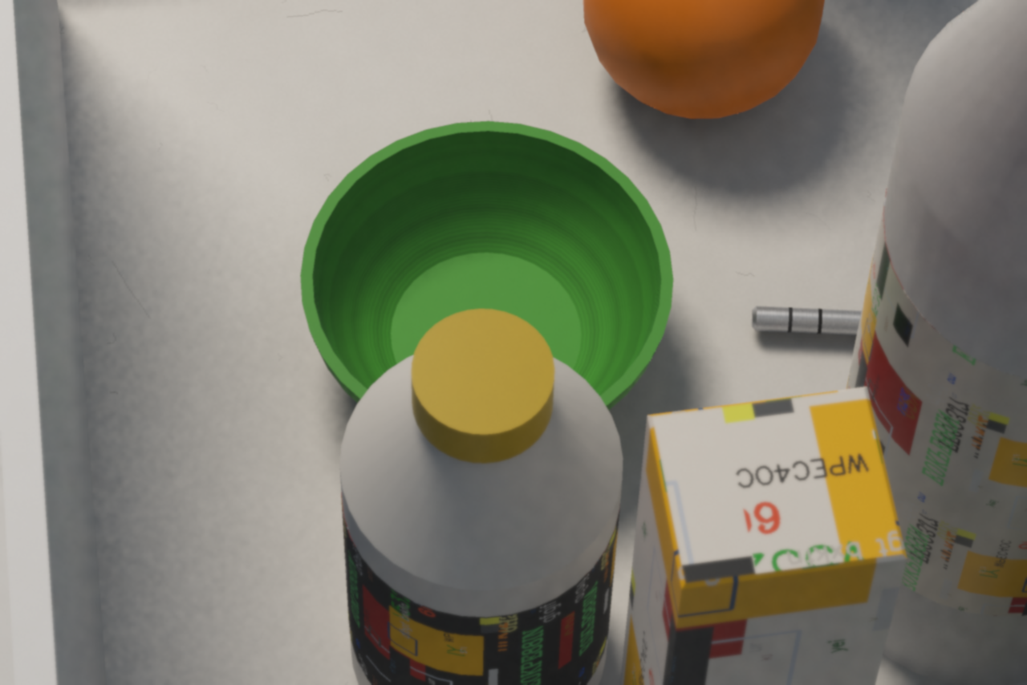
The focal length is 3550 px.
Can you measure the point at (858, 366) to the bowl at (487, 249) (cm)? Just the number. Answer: 14.9
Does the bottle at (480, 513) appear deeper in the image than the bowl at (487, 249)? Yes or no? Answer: no
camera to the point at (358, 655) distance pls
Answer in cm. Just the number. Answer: 83.4
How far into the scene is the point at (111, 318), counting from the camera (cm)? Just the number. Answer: 90.0
